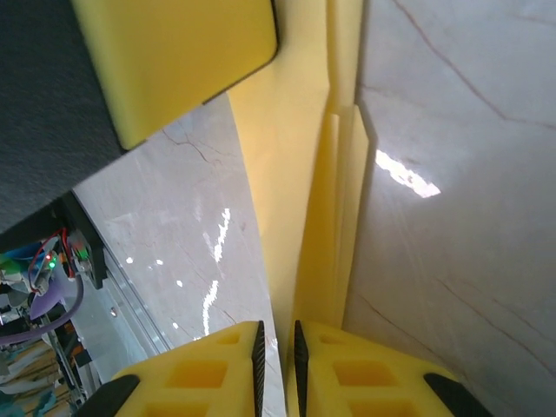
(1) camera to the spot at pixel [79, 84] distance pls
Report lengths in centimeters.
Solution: Approx. 5.3 centimeters
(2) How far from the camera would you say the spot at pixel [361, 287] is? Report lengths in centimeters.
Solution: Approx. 8.2 centimeters
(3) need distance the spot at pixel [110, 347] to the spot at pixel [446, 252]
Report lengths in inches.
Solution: Approx. 18.1 inches
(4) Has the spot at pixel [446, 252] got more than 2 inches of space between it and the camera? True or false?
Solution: True
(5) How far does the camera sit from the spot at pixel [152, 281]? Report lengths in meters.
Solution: Approx. 0.210 meters
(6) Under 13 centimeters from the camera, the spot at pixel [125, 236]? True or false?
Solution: False
